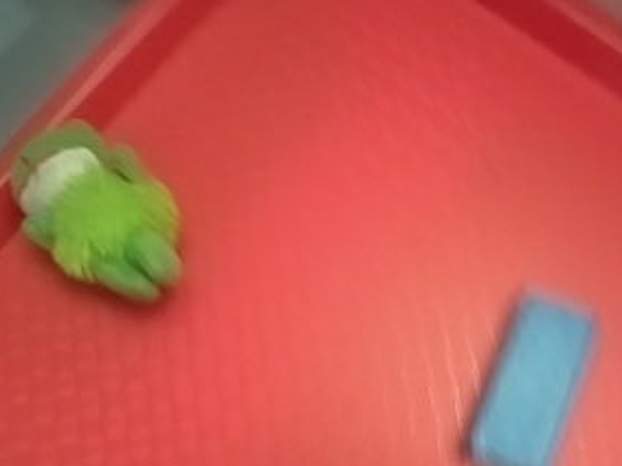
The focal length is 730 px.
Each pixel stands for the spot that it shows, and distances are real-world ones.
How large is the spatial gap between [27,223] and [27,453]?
8.3cm

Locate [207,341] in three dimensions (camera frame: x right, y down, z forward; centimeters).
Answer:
(-3.9, 4.0, 27.6)

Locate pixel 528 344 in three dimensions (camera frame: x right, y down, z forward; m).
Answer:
(0.079, 0.040, 0.257)

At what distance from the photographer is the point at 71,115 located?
30.5 centimetres

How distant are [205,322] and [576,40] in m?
0.193

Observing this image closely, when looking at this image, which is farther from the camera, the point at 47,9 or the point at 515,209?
the point at 47,9

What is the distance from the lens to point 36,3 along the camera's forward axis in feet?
1.134

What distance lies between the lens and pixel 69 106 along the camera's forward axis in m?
0.304

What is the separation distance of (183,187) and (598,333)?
0.173 m

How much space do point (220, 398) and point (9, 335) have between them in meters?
0.084

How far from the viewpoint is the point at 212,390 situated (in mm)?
269

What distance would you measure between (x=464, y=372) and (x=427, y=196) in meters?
0.072

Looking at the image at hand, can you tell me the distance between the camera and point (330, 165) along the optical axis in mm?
298

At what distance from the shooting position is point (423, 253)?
283mm

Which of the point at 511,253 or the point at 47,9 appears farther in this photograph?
the point at 47,9

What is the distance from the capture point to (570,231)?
282mm

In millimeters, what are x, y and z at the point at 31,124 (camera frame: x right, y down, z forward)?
(-109, -42, 302)

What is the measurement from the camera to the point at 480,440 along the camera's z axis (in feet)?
0.806

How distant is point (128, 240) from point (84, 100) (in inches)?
3.15

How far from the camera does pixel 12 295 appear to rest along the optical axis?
288 millimetres
